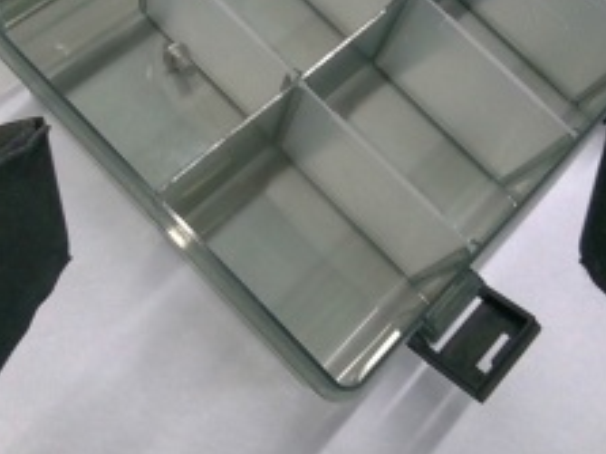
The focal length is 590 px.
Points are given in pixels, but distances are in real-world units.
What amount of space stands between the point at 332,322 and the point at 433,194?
0.182 feet

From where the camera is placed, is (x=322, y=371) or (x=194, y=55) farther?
(x=194, y=55)

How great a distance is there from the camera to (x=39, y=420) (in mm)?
156

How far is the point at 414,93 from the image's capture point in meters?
0.202

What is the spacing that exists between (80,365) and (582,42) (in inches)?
7.47

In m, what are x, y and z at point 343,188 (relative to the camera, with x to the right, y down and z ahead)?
(0.012, -0.011, 0.177)

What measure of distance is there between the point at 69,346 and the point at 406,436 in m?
0.099

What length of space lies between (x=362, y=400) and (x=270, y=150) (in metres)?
0.082

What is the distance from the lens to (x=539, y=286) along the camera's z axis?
0.196 metres

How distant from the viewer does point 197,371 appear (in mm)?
168

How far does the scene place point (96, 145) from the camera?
5.55 inches

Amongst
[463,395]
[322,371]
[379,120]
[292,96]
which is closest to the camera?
[322,371]

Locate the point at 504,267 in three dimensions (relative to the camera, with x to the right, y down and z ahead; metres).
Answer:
(0.066, 0.013, 0.195)

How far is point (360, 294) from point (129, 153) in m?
0.083

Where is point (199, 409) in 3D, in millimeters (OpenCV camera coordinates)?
(-29, 50, 165)

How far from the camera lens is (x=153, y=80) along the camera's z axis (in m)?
0.189

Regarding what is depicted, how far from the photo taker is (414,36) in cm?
18.3

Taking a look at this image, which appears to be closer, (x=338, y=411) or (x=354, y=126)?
(x=338, y=411)

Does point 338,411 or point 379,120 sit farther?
point 379,120

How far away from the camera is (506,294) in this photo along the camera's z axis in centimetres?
19.3

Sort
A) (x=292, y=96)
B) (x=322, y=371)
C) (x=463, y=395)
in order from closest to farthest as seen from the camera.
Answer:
(x=322, y=371) < (x=292, y=96) < (x=463, y=395)

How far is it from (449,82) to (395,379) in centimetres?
9.3

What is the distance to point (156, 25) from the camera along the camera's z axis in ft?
0.638
